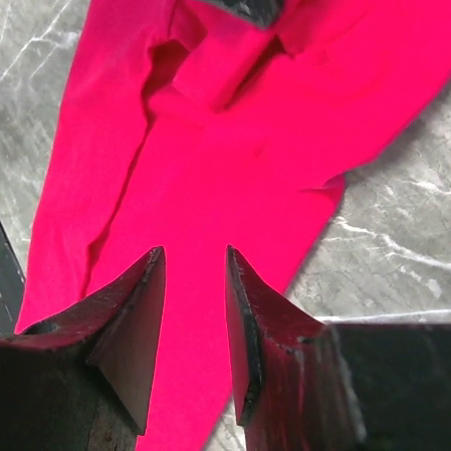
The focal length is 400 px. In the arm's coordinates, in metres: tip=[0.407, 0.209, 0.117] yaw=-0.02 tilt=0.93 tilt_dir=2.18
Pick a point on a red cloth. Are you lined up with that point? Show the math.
Red cloth: at (212, 132)
Spot straight below the gripper: (304, 218)
Error right in the picture ~ -0.056 m
Error up in the picture ~ 0.049 m
Picture right, in the arm's axes = (cos(yaw), sin(yaw)) = (cos(-0.02), sin(-0.02)) = (1.000, -0.020)
Picture up, in the arm's axes = (-sin(yaw), cos(yaw)) = (0.020, 1.000)
Move = error right * picture right + error up * picture up = -0.056 * (1.000, -0.020) + 0.049 * (0.020, 1.000) = (-0.055, 0.050) m
Goal = tip + move = (0.407, 0.209) + (-0.055, 0.050) = (0.352, 0.259) m
Distance to move = sqrt((-0.055)**2 + 0.050**2) = 0.074 m
Lined up (within 0.02 m)? 0.074 >= 0.02, so no
